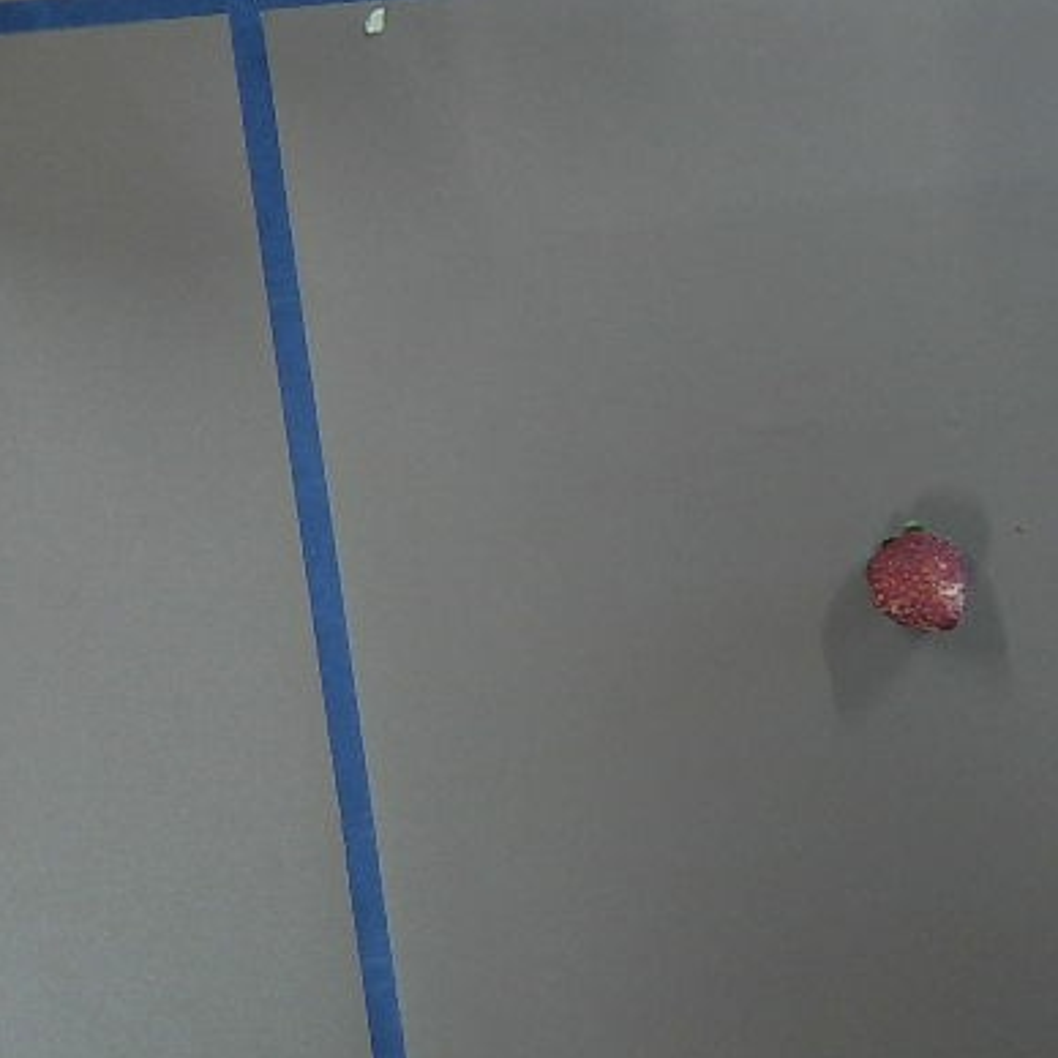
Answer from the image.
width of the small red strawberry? approx. 3.1 centimetres
